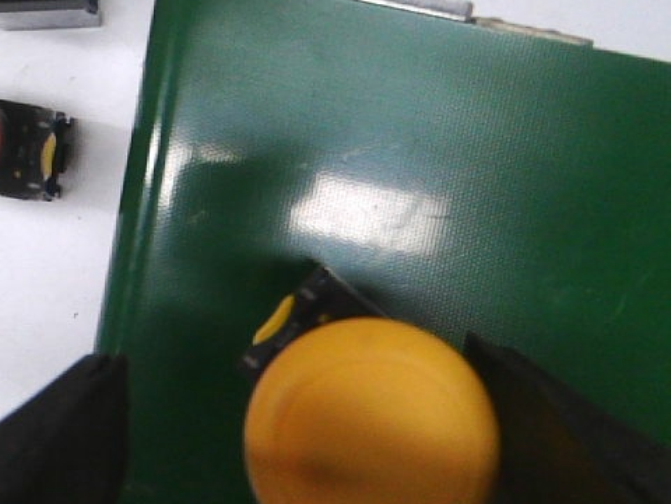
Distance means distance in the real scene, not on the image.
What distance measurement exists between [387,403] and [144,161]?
0.313 feet

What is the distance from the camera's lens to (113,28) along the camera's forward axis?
231 millimetres

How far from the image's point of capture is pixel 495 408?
0.384 ft

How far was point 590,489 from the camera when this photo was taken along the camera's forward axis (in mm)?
88

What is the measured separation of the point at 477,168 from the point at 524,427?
0.086 metres

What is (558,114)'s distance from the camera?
17.9cm

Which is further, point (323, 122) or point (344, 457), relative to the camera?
point (323, 122)

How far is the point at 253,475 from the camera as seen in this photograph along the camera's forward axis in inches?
4.52

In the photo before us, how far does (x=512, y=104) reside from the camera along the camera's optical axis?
177mm

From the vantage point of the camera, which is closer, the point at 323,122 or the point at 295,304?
the point at 295,304

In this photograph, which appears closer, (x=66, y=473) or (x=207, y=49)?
(x=66, y=473)

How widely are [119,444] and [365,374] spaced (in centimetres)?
4.2

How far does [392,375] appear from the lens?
0.356 feet

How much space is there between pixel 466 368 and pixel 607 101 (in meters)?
0.099

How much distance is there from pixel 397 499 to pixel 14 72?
195 mm

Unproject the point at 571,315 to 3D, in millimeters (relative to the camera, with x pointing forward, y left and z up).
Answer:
(183, -61, -16)

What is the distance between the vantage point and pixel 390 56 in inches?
6.80

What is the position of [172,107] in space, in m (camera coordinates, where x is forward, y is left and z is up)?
(0.169, 0.041, 0.036)

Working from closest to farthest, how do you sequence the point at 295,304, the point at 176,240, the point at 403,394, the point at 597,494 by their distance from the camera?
the point at 597,494 < the point at 403,394 < the point at 295,304 < the point at 176,240

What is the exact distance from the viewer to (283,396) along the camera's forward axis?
0.364 feet

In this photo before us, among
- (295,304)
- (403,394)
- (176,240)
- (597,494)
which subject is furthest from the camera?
(176,240)

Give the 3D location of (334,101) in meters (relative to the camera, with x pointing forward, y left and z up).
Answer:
(0.172, 0.000, 0.038)
